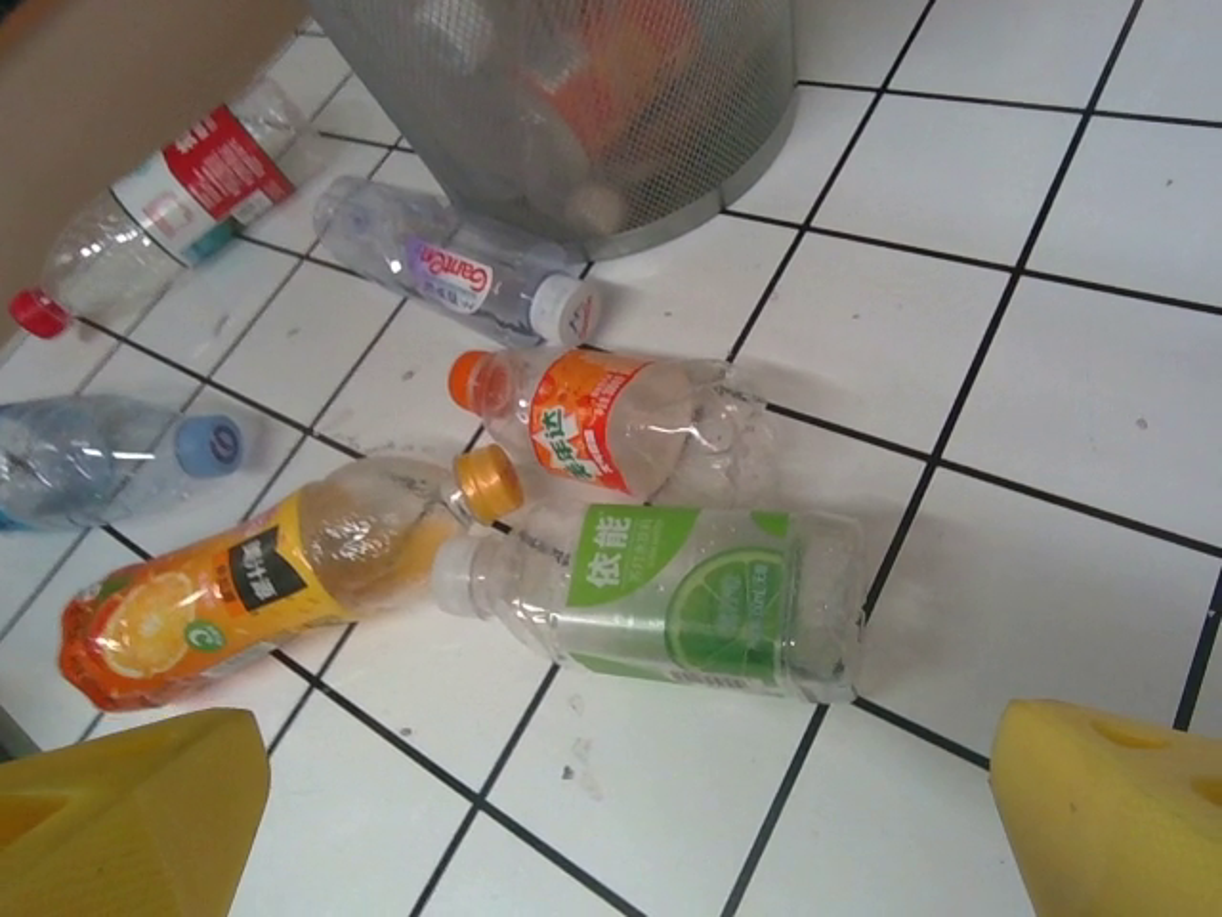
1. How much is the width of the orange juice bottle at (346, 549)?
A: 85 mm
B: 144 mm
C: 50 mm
C
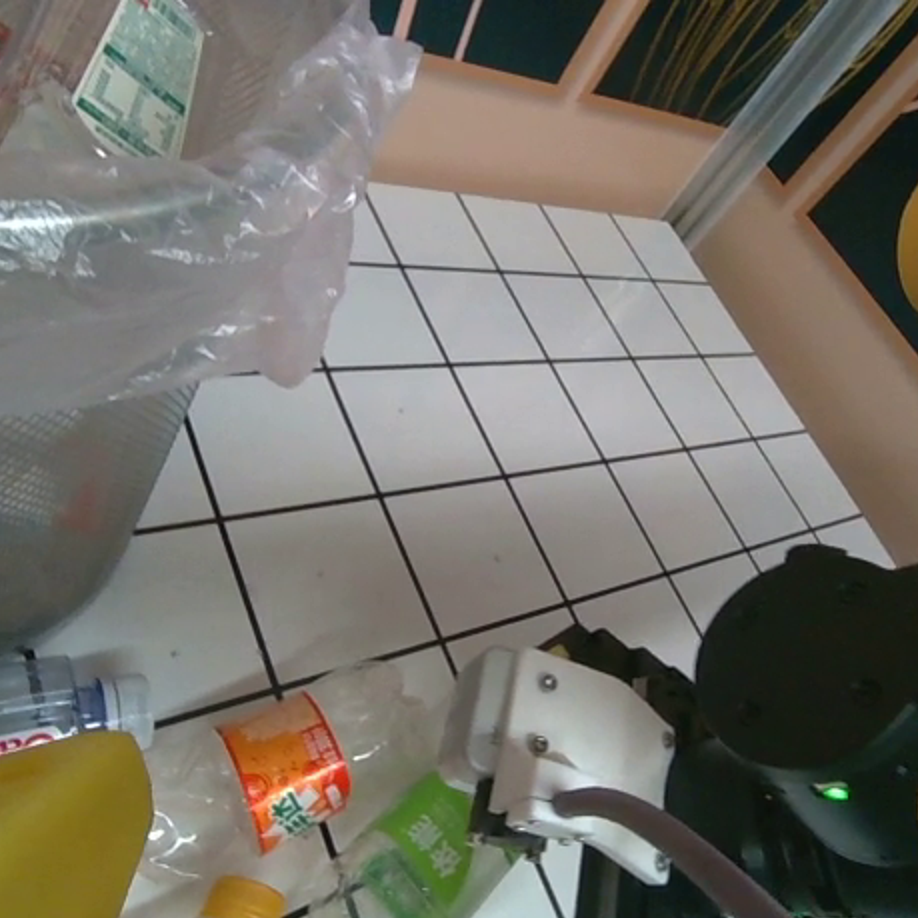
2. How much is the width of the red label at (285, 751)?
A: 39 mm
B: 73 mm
A
